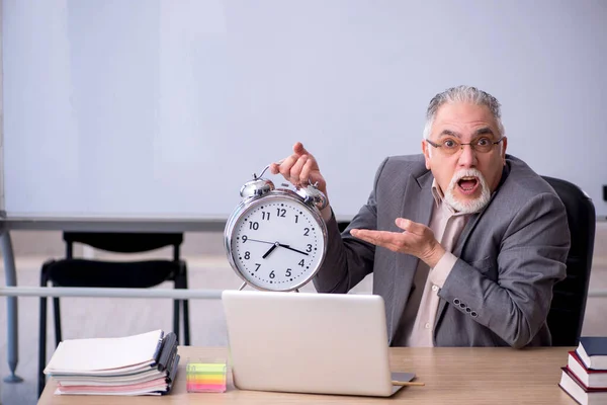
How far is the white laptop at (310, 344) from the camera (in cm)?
251.0
